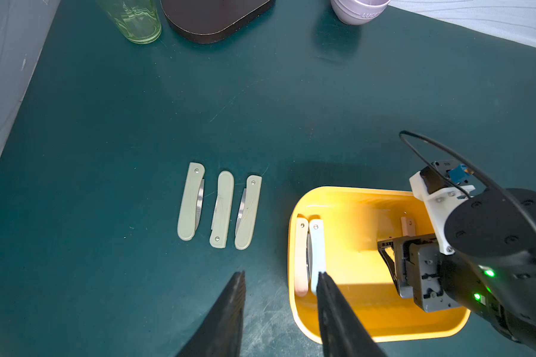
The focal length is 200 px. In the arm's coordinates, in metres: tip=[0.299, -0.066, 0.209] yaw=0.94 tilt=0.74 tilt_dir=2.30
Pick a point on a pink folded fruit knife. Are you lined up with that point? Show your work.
Pink folded fruit knife: at (301, 256)
Spot straight below the gripper: (258, 248)
Gap right in the picture: about 0.059 m
Gap up in the picture: about -0.010 m
Picture right, in the arm's axes = (cos(yaw), sin(yaw)) = (cos(0.94), sin(0.94)) = (0.590, 0.808)
Picture up, in the arm's axes = (-sin(yaw), cos(yaw)) = (-0.808, 0.590)
Move = gap right * picture right + gap up * picture up = 0.059 * (0.590, 0.808) + (-0.010) * (-0.808, 0.590) = (0.043, 0.042) m
New position = tip + move = (0.299, -0.066) + (0.043, 0.042) = (0.342, -0.024) m
Distance to move = sqrt(0.043^2 + 0.042^2) = 0.060 m
Lined up (within 0.02 m)? 0.060 >= 0.02, so no
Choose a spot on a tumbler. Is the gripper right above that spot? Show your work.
Tumbler: at (136, 18)
Spot straight below the gripper: (258, 248)
Gap right in the picture: about -0.181 m
Gap up in the picture: about 0.296 m
Picture right, in the arm's axes = (cos(yaw), sin(yaw)) = (cos(0.94), sin(0.94)) = (0.590, 0.808)
Picture up, in the arm's axes = (-sin(yaw), cos(yaw)) = (-0.808, 0.590)
Move = gap right * picture right + gap up * picture up = -0.181 * (0.590, 0.808) + 0.296 * (-0.808, 0.590) = (-0.346, 0.028) m
New position = tip + move = (0.299, -0.066) + (-0.346, 0.028) = (-0.047, -0.038) m
Distance to move = sqrt((-0.346)^2 + 0.028^2) = 0.347 m
Lined up (within 0.02 m)? 0.347 >= 0.02, so no
